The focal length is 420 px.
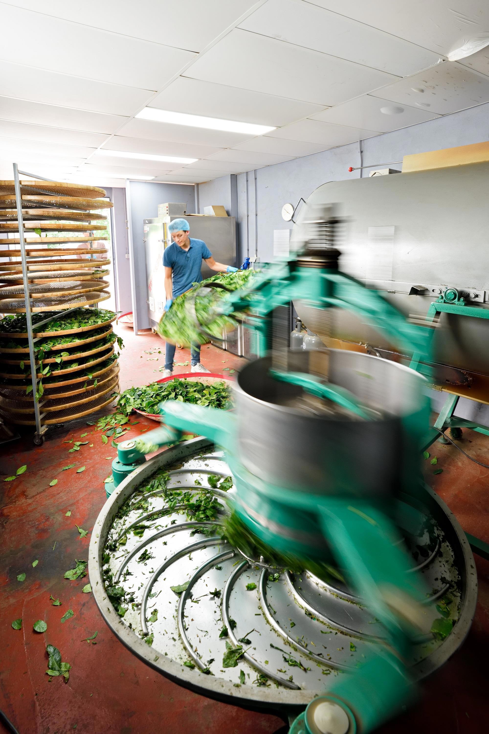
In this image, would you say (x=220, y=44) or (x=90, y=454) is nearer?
(x=220, y=44)

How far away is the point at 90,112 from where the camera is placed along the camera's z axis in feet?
13.7

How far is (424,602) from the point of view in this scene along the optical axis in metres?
0.94

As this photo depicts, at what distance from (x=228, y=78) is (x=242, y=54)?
438 mm

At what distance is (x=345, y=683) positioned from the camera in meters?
0.88

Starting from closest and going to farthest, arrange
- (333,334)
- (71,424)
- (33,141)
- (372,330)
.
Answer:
(333,334) → (372,330) → (71,424) → (33,141)

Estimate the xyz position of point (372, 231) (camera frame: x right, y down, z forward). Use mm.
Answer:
(1100, -1160, 3578)

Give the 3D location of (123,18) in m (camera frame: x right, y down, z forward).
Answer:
(-0.71, -2.04, 2.45)

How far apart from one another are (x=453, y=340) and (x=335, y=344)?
1264mm

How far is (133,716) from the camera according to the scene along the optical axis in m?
1.79

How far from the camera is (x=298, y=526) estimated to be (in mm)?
1006

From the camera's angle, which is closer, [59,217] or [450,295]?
[450,295]

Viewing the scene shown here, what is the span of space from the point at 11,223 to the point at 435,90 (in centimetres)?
381

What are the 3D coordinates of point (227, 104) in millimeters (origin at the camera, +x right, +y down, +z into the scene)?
(-162, -2468, 3936)

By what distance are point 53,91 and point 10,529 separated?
3.55 meters

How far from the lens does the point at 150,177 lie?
27.6 feet

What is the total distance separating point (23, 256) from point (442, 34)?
136 inches

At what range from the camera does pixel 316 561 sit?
1.05 meters

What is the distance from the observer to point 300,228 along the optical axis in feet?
13.0

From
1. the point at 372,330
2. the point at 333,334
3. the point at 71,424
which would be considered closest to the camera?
the point at 333,334

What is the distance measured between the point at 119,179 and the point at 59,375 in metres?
6.54

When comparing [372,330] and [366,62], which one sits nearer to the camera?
[366,62]

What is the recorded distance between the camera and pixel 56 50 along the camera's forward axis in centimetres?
285
